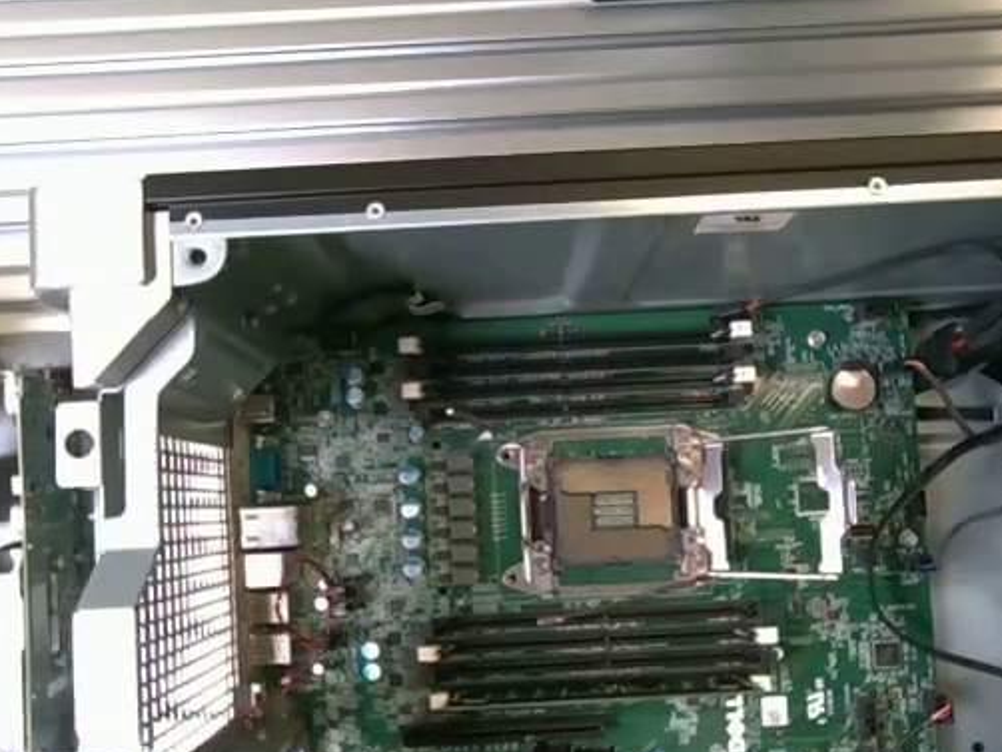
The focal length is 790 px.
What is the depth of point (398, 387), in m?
0.36
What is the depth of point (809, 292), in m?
0.34
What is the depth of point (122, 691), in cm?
20.7
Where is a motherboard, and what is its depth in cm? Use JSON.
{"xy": [581, 529], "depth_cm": 35.5}
